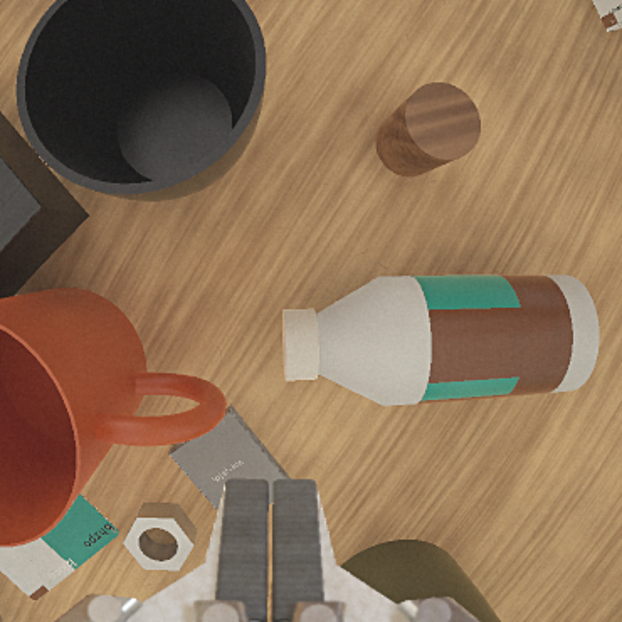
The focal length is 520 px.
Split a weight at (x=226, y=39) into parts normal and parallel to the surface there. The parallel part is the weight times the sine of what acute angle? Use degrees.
84 degrees
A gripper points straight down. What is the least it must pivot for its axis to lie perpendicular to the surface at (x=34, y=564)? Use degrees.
0 degrees
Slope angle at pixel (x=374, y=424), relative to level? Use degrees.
0 degrees
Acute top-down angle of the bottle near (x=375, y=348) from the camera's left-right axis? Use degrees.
1 degree
